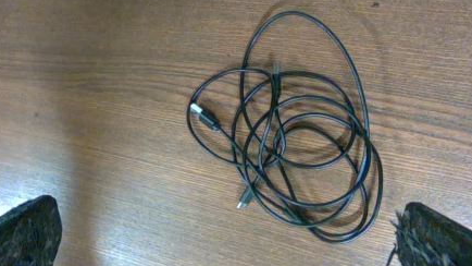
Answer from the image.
From the end effector fingertips to the small plug at pixel x=208, y=119 it is 24.4 cm.
